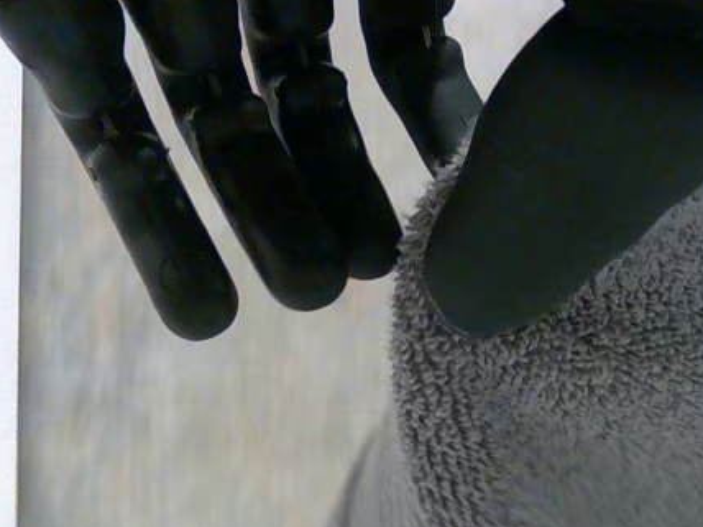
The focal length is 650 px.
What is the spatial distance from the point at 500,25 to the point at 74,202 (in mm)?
441

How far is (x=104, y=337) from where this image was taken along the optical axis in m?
0.614

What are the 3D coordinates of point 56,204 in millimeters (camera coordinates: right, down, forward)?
(-283, -56, 637)

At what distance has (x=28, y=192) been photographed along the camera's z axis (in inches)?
25.16

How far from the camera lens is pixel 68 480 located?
0.595 meters

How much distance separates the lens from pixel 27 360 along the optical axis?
613mm

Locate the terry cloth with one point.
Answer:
(674,493)

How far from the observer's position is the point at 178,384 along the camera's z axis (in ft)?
1.977

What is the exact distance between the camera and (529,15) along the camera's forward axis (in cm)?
62.5

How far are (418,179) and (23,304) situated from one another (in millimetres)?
391

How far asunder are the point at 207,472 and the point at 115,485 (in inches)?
3.43

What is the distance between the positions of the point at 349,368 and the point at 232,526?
0.180m

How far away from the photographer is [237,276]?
613 mm

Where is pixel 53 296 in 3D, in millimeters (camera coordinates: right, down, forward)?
(-283, 32, 623)

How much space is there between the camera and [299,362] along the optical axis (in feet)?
1.961
